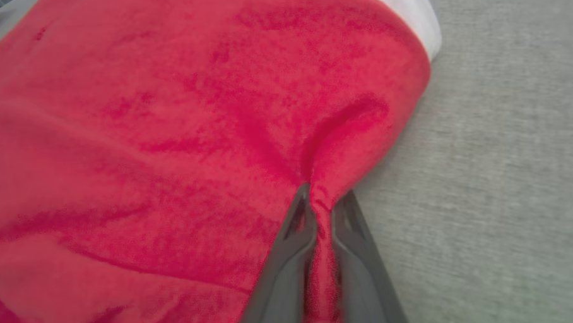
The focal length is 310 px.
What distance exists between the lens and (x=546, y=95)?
0.321ft

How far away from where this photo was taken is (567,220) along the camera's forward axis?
0.076 meters

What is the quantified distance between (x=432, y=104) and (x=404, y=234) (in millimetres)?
52

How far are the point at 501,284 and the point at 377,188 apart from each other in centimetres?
4.3

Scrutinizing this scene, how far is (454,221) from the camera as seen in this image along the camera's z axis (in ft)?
0.282

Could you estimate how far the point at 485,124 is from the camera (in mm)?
99

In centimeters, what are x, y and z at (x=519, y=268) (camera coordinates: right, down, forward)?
(6.0, 2.8, 7.4)

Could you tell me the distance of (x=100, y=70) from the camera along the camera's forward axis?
0.410ft

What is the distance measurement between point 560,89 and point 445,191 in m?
0.057

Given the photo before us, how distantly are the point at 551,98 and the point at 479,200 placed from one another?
0.157ft

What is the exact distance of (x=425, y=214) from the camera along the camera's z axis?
0.090 metres

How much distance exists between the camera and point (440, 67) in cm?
12.0

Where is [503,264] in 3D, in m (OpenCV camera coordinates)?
(0.057, 0.027, 0.076)

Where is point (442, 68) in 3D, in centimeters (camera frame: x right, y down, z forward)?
(6.2, -3.7, 12.0)

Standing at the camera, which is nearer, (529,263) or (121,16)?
(529,263)

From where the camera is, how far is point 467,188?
0.090 m

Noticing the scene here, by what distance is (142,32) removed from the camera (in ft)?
0.403

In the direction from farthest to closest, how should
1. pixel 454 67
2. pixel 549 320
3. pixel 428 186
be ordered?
pixel 454 67
pixel 428 186
pixel 549 320

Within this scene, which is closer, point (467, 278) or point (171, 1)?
point (467, 278)

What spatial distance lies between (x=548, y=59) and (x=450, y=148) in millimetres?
56

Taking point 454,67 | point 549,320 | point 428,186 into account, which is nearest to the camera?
point 549,320

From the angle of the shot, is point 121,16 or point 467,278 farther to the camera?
point 121,16

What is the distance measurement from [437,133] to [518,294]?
0.054 m
